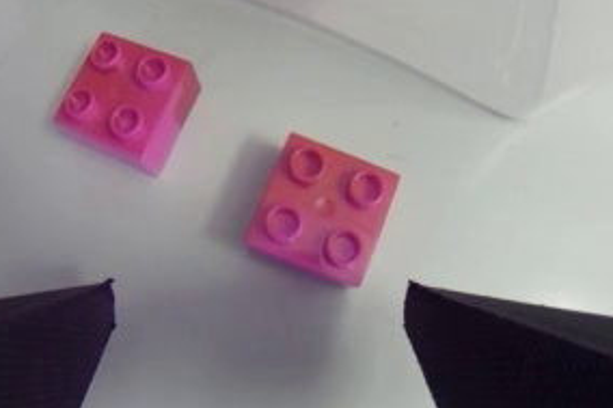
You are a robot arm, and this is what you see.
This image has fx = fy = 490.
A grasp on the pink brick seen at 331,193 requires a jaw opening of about 3.1 centimetres.
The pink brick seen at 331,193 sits 12.4 centimetres from the camera.
